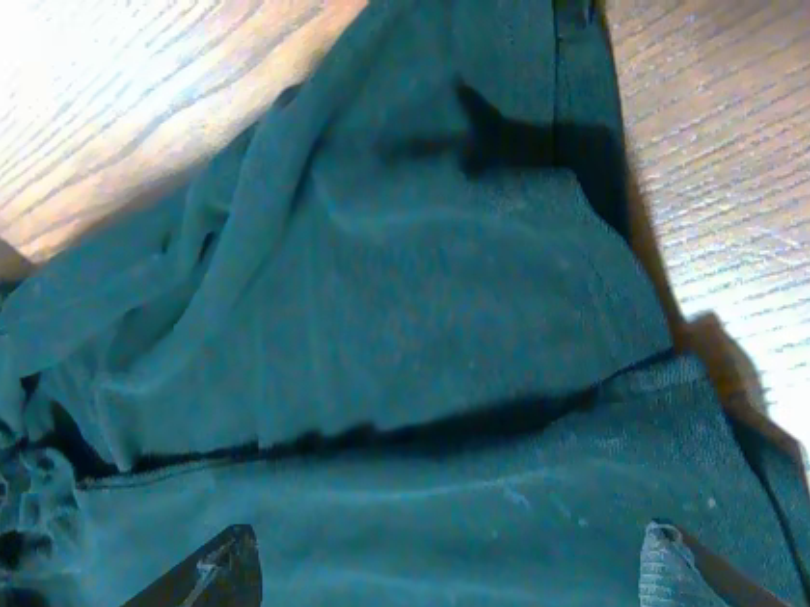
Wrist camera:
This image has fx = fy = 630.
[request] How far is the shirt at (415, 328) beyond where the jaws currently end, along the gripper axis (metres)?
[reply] 0.135 metres along the approach axis.
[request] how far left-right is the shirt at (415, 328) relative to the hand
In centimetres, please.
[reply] Should be 1.2 centimetres to the left.
